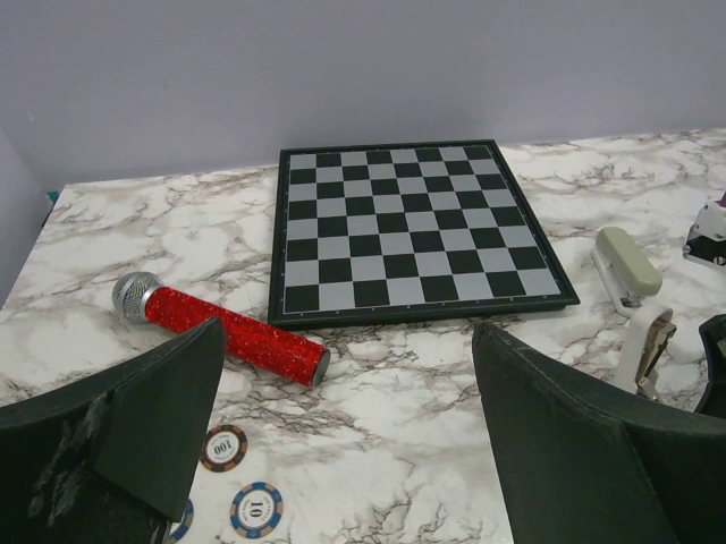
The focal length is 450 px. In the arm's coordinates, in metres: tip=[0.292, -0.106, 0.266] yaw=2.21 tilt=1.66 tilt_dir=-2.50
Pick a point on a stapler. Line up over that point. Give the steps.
Stapler: at (631, 280)
Going straight down, the gripper lands at: (355, 539)
Error right in the picture ≈ 0.273 m
Error up in the picture ≈ 0.215 m
Picture right, in the arm's axes = (cos(yaw), sin(yaw)) = (cos(2.21), sin(2.21)) = (-0.597, 0.803)
Picture up, in the arm's axes = (-sin(yaw), cos(yaw)) = (-0.803, -0.597)
Move = error right * picture right + error up * picture up = 0.273 * (-0.597, 0.803) + 0.215 * (-0.803, -0.597) = (-0.336, 0.091) m
Goal = tip + move = (0.292, -0.106) + (-0.336, 0.091) = (-0.044, -0.015) m
Length of the move = sqrt((-0.336)^2 + 0.091^2) = 0.348 m
Lined up before moving (within 0.02 m)? 0.348 >= 0.02, so no
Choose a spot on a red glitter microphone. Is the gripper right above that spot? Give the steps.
Red glitter microphone: at (142, 299)
Going straight down, the gripper lands at: (355, 539)
Error right in the picture ≈ -0.210 m
Error up in the picture ≈ 0.196 m
Picture right, in the arm's axes = (cos(yaw), sin(yaw)) = (cos(2.21), sin(2.21)) = (-0.597, 0.803)
Picture up, in the arm's axes = (-sin(yaw), cos(yaw)) = (-0.803, -0.597)
Move = error right * picture right + error up * picture up = -0.210 * (-0.597, 0.803) + 0.196 * (-0.803, -0.597) = (-0.032, -0.286) m
Goal = tip + move = (0.292, -0.106) + (-0.032, -0.286) = (0.260, -0.392) m
Length of the move = sqrt((-0.032)^2 + (-0.286)^2) = 0.288 m
Lined up (within 0.02 m)? 0.288 >= 0.02, so no
